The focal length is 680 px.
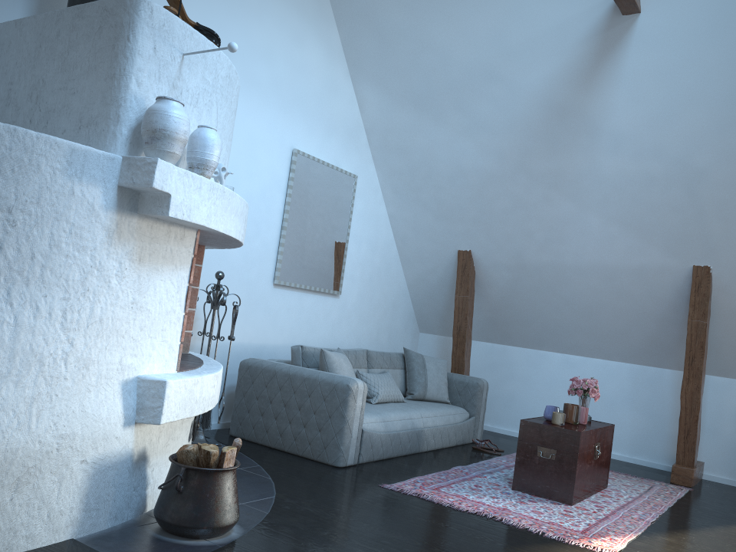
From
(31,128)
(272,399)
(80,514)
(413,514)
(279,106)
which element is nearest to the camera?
(80,514)

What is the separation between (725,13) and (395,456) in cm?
394

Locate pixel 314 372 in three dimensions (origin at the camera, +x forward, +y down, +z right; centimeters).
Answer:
(493, 70, -39)

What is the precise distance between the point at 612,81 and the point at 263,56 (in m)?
2.77

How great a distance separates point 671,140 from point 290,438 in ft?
12.1

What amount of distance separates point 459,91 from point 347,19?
1.23 metres

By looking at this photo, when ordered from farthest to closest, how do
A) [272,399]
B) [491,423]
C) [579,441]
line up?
1. [491,423]
2. [272,399]
3. [579,441]

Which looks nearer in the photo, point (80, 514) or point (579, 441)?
point (80, 514)

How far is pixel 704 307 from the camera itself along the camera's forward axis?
18.9 ft

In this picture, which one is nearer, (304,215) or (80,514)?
(80,514)

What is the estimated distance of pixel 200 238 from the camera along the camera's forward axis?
3.91 m

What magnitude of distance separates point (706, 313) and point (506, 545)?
131 inches

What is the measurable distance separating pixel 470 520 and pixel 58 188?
2.74 meters

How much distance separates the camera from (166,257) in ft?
10.4

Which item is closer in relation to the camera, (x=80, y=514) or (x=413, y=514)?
(x=80, y=514)

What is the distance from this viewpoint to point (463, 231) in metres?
6.87

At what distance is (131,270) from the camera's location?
299 centimetres

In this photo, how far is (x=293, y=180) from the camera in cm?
590

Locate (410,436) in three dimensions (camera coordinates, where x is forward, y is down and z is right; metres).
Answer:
(5.43, 1.28, 0.34)

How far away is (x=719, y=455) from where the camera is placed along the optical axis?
245 inches

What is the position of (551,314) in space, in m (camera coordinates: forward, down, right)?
(6.89, 0.39, 1.86)

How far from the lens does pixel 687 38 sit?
4860 millimetres

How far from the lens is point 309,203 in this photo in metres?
6.11
